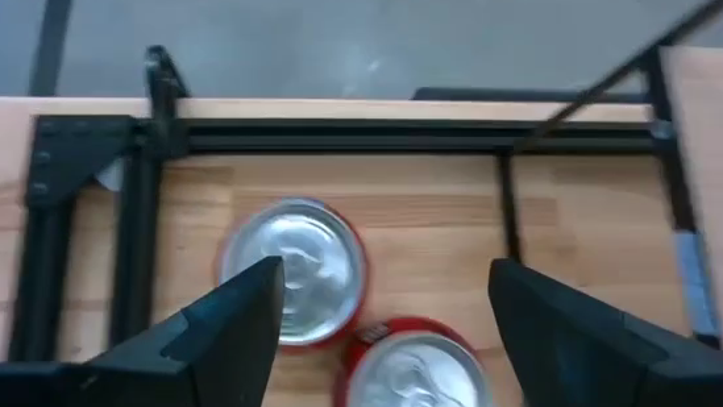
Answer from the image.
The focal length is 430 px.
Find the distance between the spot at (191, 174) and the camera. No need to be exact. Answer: 29 centimetres.
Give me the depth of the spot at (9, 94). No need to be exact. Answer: 113 centimetres.
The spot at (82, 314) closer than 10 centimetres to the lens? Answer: No.
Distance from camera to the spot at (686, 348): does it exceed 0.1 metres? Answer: No.
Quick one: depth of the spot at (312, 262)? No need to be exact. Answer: 16 centimetres.
